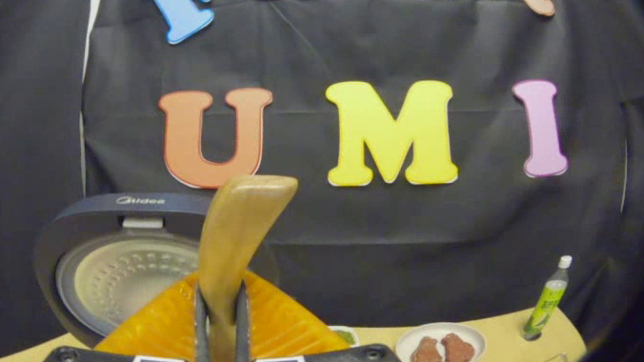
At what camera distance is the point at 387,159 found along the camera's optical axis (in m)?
0.78

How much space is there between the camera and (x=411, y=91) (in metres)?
0.78

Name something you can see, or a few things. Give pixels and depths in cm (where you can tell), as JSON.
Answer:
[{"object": "wooden spoon", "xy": [239, 233], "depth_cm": 11.0}, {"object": "lid", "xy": [120, 271]}, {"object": "green bottle", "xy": [548, 301]}]

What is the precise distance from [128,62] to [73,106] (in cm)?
24.9

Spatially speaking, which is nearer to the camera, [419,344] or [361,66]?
[419,344]

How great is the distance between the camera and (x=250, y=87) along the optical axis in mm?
759

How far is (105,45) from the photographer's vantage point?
0.72m

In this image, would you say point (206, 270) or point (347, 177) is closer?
point (206, 270)

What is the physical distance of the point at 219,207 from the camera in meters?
0.11

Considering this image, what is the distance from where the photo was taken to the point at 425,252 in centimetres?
77.2

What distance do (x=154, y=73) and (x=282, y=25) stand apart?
41.6cm

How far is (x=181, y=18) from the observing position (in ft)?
2.45

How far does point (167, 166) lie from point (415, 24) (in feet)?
2.80

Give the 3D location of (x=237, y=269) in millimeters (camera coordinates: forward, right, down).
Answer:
(114, -31, 40)

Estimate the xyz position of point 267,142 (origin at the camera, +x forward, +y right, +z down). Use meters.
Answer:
(0.765, -0.138, -0.112)

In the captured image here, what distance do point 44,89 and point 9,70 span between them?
0.471 ft

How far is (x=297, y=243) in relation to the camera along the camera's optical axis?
2.530ft
